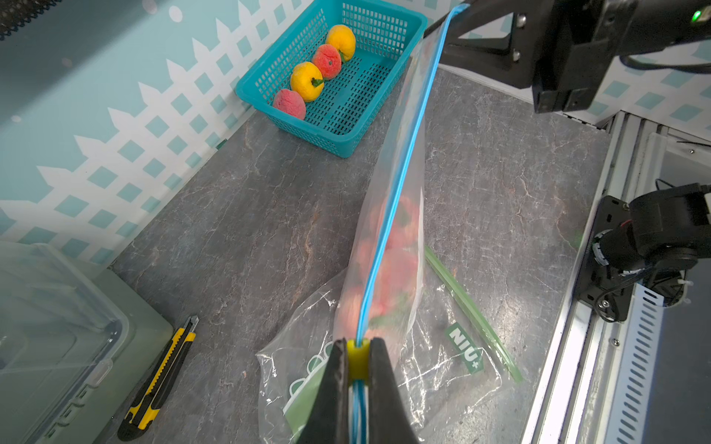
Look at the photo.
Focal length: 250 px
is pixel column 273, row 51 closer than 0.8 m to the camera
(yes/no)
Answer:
yes
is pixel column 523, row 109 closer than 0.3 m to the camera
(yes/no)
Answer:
no
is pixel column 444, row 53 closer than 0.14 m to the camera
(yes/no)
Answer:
no
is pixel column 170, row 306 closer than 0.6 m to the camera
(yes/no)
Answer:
yes
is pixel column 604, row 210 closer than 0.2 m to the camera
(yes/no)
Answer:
no
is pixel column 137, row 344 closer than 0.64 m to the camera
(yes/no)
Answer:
yes
